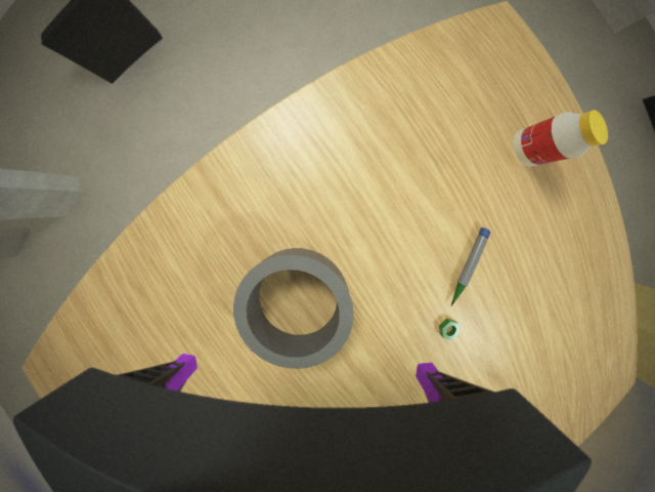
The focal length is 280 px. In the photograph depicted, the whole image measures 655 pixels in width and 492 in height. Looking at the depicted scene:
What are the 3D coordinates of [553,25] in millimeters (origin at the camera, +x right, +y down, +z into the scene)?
(1431, -1399, 974)

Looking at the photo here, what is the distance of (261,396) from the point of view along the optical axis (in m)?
0.280

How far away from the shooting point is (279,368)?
0.906 feet

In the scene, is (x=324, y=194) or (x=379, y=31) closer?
(x=324, y=194)

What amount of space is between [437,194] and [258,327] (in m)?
0.210

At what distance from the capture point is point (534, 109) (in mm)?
247

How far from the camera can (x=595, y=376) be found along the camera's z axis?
0.290m

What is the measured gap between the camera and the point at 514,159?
25.4cm

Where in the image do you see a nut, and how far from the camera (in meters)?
(452, 331), 0.269 meters

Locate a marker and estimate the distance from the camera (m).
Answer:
(471, 262), 0.255 m

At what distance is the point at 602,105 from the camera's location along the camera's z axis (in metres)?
1.029

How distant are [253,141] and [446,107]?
0.199 m

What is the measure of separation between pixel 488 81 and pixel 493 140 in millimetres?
73

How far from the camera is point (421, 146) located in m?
0.253

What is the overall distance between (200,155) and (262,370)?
105.2 cm

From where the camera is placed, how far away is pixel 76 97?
3.306 feet

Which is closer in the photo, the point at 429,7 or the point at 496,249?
the point at 496,249

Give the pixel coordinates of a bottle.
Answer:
(560, 137)

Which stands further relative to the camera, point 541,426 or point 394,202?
point 394,202

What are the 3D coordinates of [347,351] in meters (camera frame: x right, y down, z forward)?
(0.020, 0.107, 0.274)
